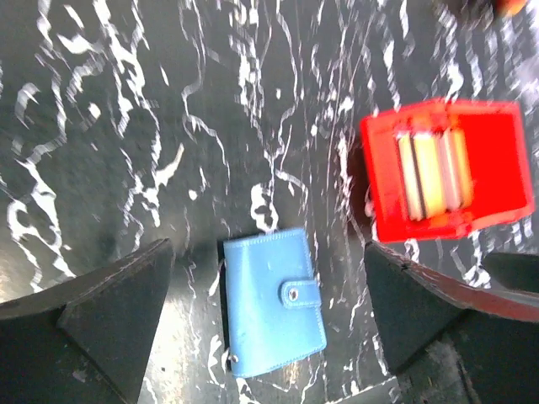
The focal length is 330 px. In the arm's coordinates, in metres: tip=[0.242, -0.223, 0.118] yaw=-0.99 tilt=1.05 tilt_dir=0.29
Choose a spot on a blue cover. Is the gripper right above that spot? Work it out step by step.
Blue cover: pixel (275, 327)
Where the gripper would land: (196, 245)
Gap right in the picture ≈ 0.060 m
Gap up in the picture ≈ -0.064 m
Picture right, in the arm's axes = (cos(yaw), sin(yaw)) = (cos(-0.99), sin(-0.99)) = (0.549, -0.836)
Picture up, in the arm's axes = (-sin(yaw), cos(yaw)) = (0.836, 0.549)
Move = gap right × picture right + gap up × picture up = 0.060 × (0.549, -0.836) + (-0.064) × (0.836, 0.549) = (-0.021, -0.085) m
Target = tip + move = (0.242, -0.223) + (-0.021, -0.085) = (0.221, -0.308) m
Distance to move = √((-0.021)² + (-0.085)²) = 0.088 m
Lined up (within 0.02 m)? 0.088 ≥ 0.02, so no
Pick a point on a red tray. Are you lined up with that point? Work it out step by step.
Red tray: pixel (491, 125)
Where the gripper would land: (196, 245)
Gap right in the picture ≈ 0.314 m
Gap up in the picture ≈ 0.138 m
Picture right, in the arm's axes = (cos(yaw), sin(yaw)) = (cos(-0.99), sin(-0.99)) = (0.549, -0.836)
Picture up, in the arm's axes = (-sin(yaw), cos(yaw)) = (0.836, 0.549)
Move = gap right × picture right + gap up × picture up = 0.314 × (0.549, -0.836) + 0.138 × (0.836, 0.549) = (0.288, -0.187) m
Target = tip + move = (0.242, -0.223) + (0.288, -0.187) = (0.530, -0.410) m
Distance to move = √(0.288² + (-0.187)²) = 0.343 m
Lined up (within 0.02 m)? 0.343 ≥ 0.02, so no
